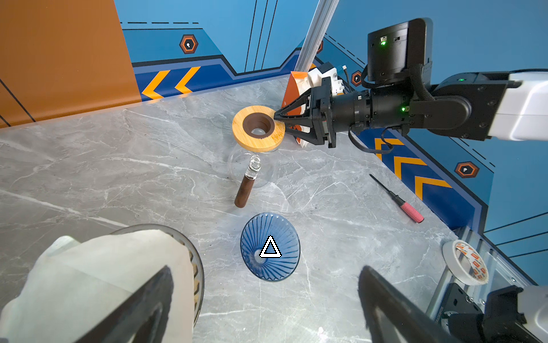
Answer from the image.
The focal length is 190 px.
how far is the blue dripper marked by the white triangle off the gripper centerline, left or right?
8mm right
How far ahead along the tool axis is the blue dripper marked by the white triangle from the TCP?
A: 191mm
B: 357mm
A
